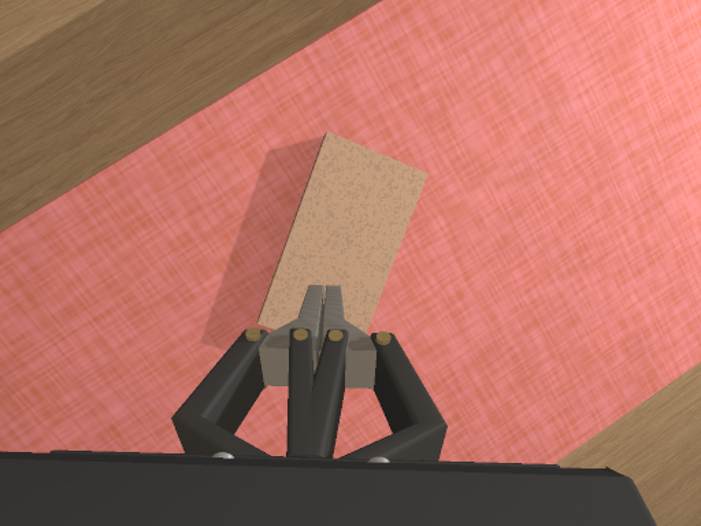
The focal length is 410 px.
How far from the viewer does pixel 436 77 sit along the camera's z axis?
16.28 inches

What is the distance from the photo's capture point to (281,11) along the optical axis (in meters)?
1.137

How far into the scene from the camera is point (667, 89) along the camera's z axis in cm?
45.3

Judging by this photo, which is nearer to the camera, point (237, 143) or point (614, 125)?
point (237, 143)

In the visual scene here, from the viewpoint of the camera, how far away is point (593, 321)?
18.85 inches

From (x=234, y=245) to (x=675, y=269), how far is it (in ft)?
1.643

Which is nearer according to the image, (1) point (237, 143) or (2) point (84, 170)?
(1) point (237, 143)

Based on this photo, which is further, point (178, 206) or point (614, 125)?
point (614, 125)

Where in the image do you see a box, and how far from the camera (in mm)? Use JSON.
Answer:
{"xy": [344, 232], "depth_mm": 394}

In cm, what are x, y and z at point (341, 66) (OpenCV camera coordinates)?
(-0.9, -18.9, 39.9)

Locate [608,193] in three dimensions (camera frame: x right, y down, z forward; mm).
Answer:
(286, -77, 459)

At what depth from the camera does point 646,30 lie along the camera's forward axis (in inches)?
17.31

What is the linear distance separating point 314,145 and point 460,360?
0.914 feet

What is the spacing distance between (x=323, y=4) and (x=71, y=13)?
0.650 meters

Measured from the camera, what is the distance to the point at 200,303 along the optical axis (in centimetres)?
40.9

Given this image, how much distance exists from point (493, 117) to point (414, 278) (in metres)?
0.186

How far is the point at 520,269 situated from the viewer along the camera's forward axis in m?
0.456

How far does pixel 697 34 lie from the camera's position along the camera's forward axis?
44.9cm
